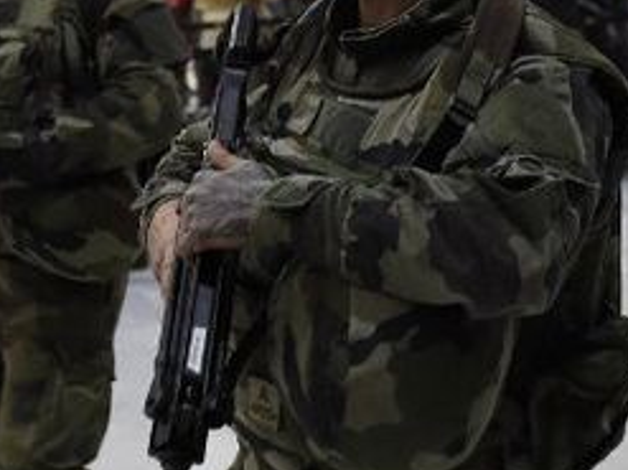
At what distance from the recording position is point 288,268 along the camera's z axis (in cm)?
174

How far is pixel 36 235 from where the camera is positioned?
9.55ft

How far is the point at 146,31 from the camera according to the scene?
2976 millimetres

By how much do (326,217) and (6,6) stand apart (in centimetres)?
151

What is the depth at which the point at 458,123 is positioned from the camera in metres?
1.68

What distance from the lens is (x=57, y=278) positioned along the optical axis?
2.95m

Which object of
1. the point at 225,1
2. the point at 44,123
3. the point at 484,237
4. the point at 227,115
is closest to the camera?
the point at 484,237

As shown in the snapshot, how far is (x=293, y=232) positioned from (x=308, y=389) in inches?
6.6

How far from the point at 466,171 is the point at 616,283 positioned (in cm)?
38

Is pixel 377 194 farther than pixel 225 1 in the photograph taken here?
No

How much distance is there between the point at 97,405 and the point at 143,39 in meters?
0.65

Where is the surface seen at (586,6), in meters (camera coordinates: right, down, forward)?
(1.35, -1.14, 8.37)

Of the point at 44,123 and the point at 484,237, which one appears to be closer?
the point at 484,237

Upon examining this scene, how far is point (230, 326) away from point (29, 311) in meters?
1.20

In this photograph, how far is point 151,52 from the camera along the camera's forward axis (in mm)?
2975

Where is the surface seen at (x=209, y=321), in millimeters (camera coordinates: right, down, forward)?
(-106, 88, 1740)

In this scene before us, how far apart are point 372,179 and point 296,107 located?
0.62ft

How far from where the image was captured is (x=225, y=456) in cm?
482

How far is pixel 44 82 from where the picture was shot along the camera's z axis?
2952 mm

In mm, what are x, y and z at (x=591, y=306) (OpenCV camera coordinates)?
(307, 79, 1864)

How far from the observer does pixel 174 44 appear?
3.00 metres

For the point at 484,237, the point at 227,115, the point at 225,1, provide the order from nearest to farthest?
the point at 484,237, the point at 227,115, the point at 225,1

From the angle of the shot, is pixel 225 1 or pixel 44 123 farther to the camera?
pixel 225 1
